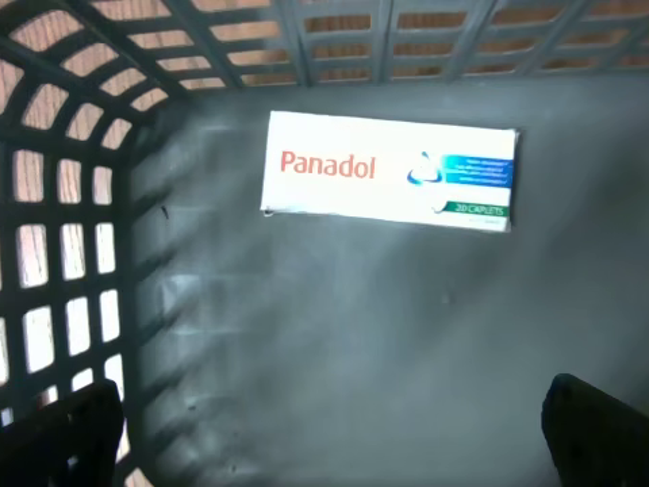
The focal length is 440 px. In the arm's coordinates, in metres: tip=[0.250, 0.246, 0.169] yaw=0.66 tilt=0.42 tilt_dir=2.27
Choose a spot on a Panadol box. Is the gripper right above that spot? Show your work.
Panadol box: pixel (384, 169)
Going straight down, the gripper lands at: (335, 296)
Error right in the image ≈ 0.024 m
Error up in the image ≈ 0.066 m
Image right, in the arm's axes = (cos(yaw), sin(yaw)) = (cos(0.66), sin(0.66)) = (0.790, 0.613)
Image up, in the arm's axes = (-sin(yaw), cos(yaw)) = (-0.613, 0.790)
Move = error right · image right + error up · image up = 0.024 · (0.790, 0.613) + 0.066 · (-0.613, 0.790) = (-0.021, 0.067) m
Goal = tip + move = (0.250, 0.246) + (-0.021, 0.067) = (0.229, 0.313) m
Distance to move = √((-0.021)² + 0.067²) = 0.070 m
Lined up (within 0.02 m)? 0.070 ≥ 0.02, so no
